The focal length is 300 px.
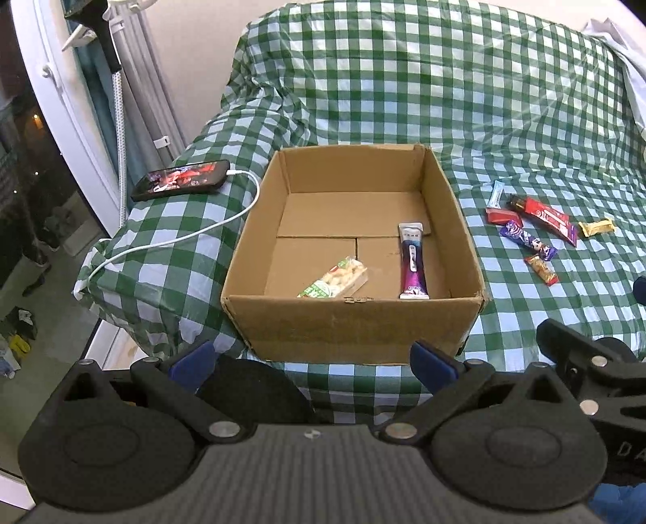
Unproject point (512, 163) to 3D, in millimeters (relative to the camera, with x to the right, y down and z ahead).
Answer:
(520, -276, 626)

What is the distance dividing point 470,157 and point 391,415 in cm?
62.1

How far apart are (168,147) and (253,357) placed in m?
0.727

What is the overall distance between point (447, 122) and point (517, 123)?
0.693ft

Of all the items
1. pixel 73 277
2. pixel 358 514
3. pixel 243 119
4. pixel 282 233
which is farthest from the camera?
pixel 73 277

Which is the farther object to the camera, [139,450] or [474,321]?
[474,321]

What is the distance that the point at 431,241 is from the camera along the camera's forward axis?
46.2 centimetres

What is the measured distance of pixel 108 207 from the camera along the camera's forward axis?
944 millimetres

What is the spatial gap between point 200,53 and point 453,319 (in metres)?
1.083

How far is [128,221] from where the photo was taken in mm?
364

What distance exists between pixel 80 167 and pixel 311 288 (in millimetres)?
1004

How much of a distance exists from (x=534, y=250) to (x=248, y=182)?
1.714 ft

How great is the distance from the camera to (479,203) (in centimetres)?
55.5

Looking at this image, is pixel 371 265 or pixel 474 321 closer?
pixel 474 321

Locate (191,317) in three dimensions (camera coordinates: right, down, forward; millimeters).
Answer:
(-138, 55, 317)

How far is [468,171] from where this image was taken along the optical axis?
631 mm

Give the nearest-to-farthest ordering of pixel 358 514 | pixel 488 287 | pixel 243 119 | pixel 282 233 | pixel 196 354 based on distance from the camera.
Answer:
pixel 358 514
pixel 196 354
pixel 488 287
pixel 282 233
pixel 243 119

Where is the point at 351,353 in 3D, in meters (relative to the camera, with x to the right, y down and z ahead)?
(0.047, 0.104, 0.360)

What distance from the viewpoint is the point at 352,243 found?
485 mm

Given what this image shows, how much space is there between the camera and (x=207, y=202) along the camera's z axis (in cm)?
40.1

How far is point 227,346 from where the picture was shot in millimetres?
370

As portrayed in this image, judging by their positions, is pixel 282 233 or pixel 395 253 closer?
pixel 395 253

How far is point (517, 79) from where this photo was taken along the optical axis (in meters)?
0.551
